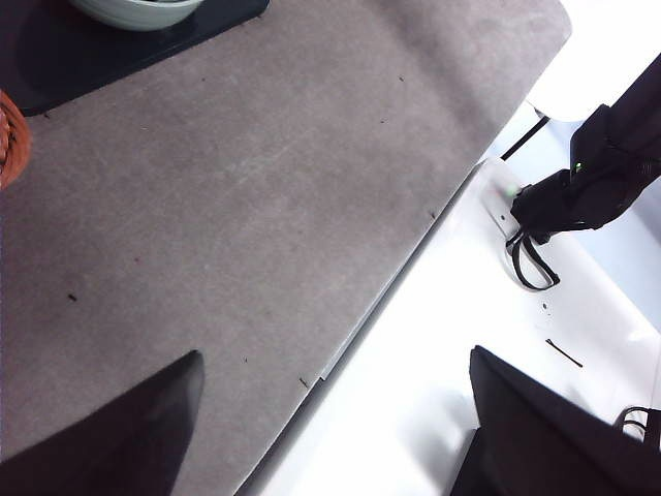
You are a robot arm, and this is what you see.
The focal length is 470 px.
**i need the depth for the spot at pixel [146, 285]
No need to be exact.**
Roughly 30 cm

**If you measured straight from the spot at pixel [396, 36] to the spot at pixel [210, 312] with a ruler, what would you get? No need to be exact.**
Roughly 39 cm

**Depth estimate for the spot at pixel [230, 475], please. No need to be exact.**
Roughly 29 cm

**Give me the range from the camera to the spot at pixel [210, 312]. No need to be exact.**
Roughly 32 cm

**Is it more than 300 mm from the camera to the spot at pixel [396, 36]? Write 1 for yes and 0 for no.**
1

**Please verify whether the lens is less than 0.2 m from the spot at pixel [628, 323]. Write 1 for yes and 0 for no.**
0

